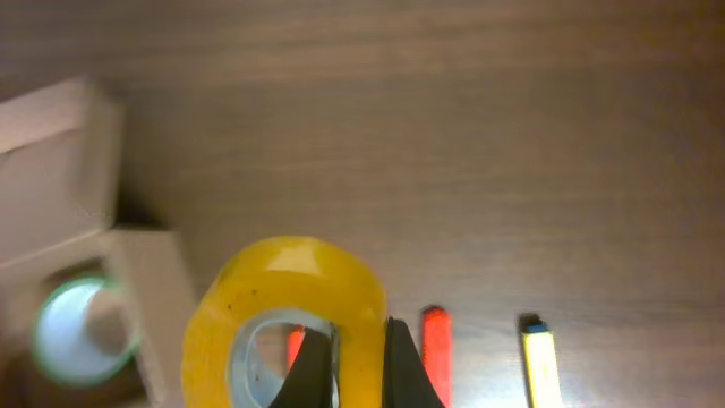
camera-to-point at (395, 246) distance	14.5 in
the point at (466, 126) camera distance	15.0 in
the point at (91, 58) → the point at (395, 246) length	14.8 in
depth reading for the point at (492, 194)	14.7 in
